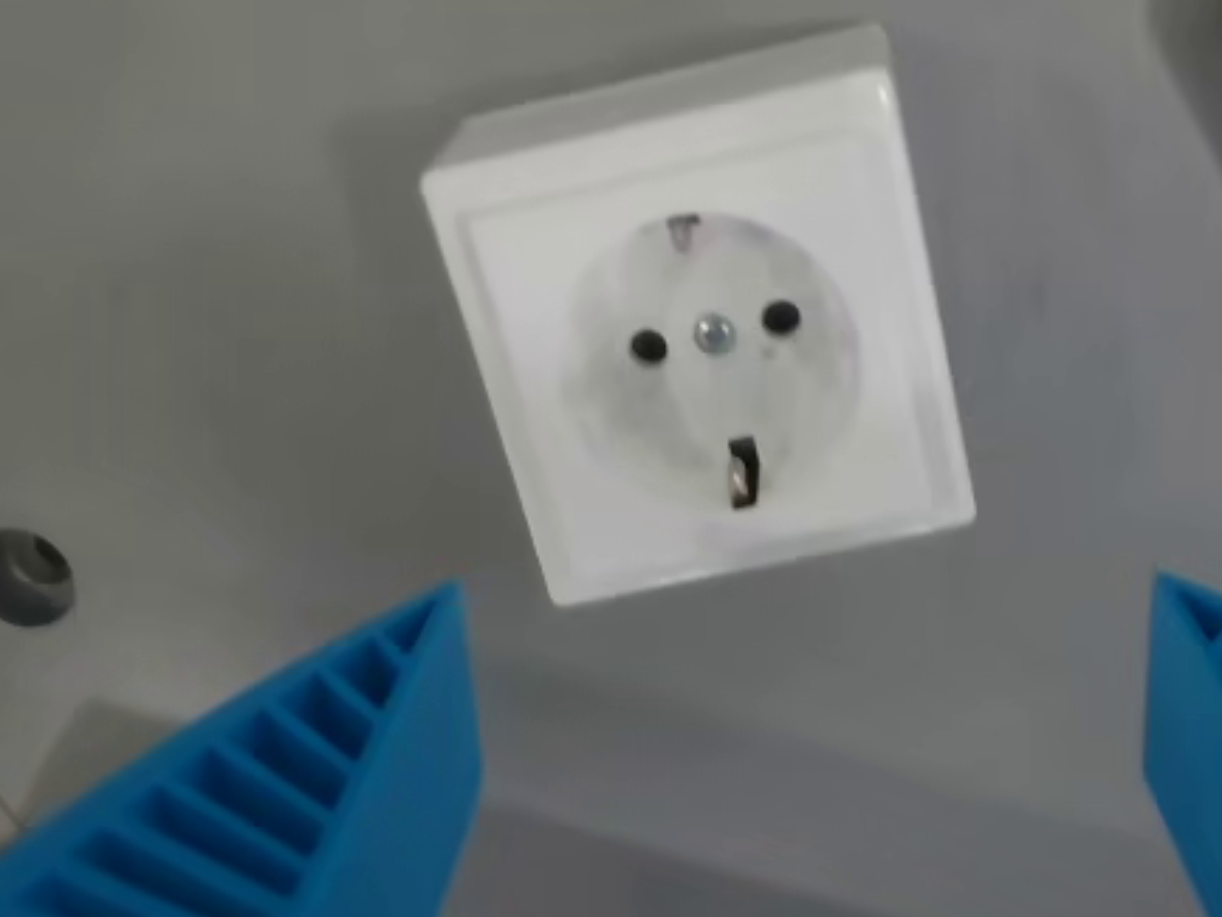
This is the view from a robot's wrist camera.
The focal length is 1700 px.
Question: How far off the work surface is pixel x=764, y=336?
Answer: It's 3.1cm up.

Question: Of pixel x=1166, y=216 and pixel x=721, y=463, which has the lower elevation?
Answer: Pixel x=1166, y=216 is lower.

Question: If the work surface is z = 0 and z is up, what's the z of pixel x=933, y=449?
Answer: It's 4.8cm up.

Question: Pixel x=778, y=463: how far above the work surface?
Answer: It's 4.0cm up.

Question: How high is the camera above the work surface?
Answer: The camera is at 26.7cm.

